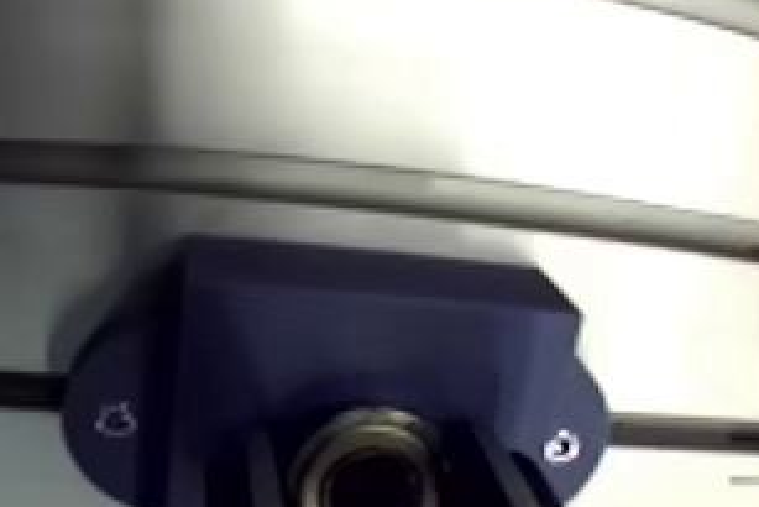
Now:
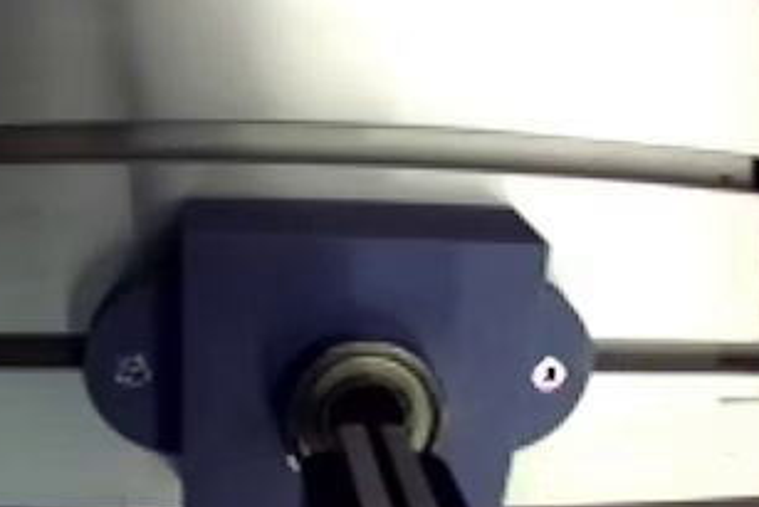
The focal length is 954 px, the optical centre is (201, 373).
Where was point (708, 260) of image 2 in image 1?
[733, 335]
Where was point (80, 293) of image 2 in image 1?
[63, 330]
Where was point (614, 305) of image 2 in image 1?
[629, 376]
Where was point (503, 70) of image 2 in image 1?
[542, 120]
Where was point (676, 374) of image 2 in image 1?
[689, 452]
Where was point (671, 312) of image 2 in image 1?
[691, 388]
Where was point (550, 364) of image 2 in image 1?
[564, 438]
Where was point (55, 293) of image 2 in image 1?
[36, 328]
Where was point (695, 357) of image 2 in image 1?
[709, 434]
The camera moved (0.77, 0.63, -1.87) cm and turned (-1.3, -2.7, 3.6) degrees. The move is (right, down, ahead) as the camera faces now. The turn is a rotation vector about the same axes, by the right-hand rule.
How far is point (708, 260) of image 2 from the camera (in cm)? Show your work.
Match in image 1: (733, 335)
Lens distortion: too large to triangulate
Estimated depth ≈ 21.0 cm
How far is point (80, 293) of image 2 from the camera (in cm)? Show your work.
Match in image 1: (63, 330)
Lens distortion: small
Corrected for the turn = (63, 330) rotated by (1.3, 2.7, -3.6) degrees = (105, 316)
Parallax in x = 105 − 80 = 25 px
Pixels from centre = 105 − 201 = -96 px
Depth = (focal length × move right − pixels from centre × move ahead) / parallax = (954 × 0.77 − (-96) × (-1.87)) / 25 = (734.58 − 179.52) / 25 = 555.06 / 25 = 22.2 cm
